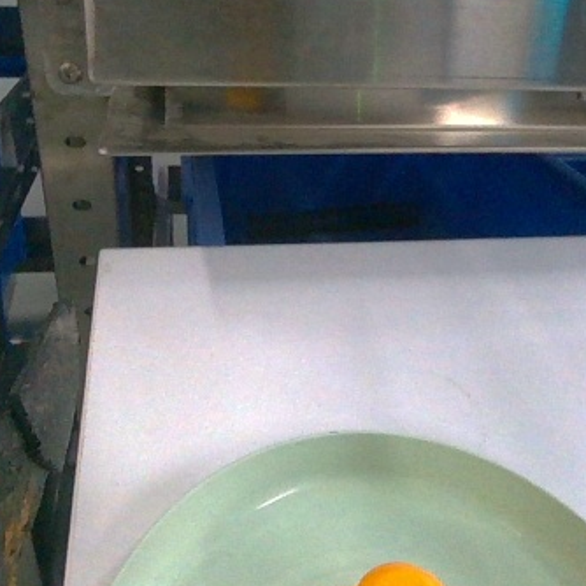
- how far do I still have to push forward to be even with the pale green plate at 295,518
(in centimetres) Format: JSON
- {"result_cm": 8.7}
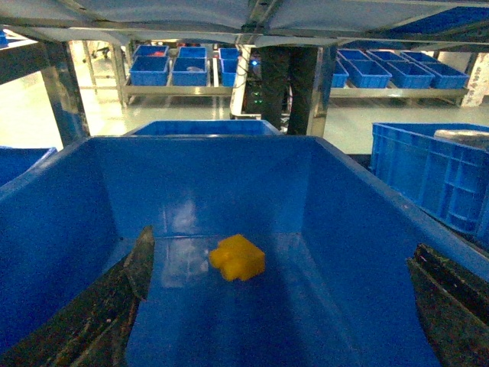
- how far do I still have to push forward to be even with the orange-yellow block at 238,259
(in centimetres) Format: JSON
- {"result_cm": 23.5}
